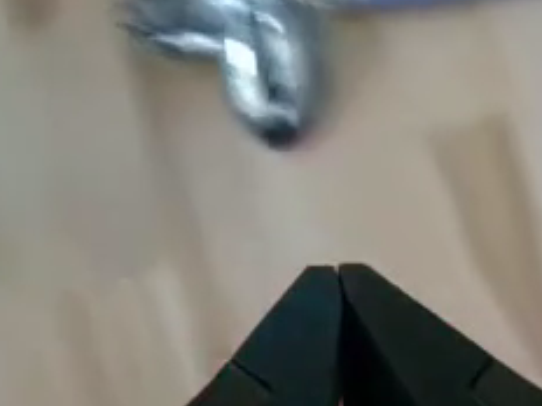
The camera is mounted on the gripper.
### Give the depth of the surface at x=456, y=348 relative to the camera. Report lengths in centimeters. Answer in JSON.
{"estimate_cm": 7.7}

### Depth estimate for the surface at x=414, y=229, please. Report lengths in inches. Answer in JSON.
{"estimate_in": 9.7}

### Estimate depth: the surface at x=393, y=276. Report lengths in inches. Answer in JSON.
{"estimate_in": 9.6}

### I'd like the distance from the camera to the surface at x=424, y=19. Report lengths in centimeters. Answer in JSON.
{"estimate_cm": 26.6}

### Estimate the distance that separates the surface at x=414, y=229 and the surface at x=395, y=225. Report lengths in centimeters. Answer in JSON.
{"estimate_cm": 0.6}

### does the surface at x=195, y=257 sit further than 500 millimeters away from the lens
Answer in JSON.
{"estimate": false}

